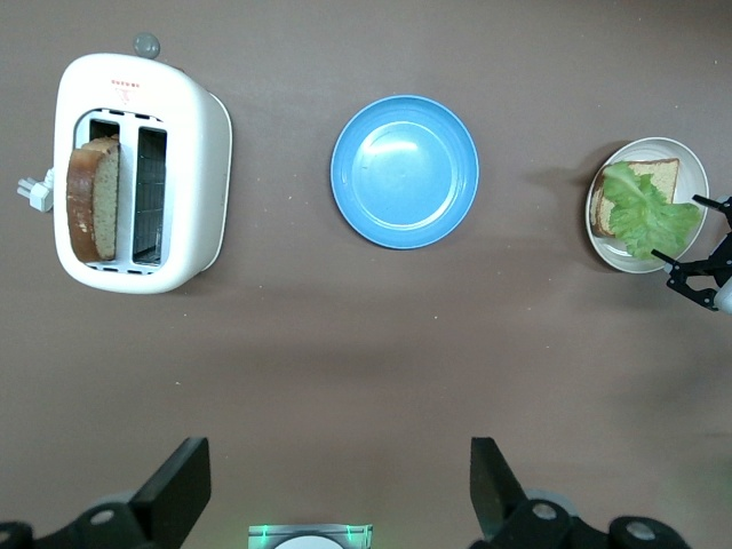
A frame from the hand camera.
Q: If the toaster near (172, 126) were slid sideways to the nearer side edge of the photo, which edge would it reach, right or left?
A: left
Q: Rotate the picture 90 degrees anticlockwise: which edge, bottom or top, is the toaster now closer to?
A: bottom
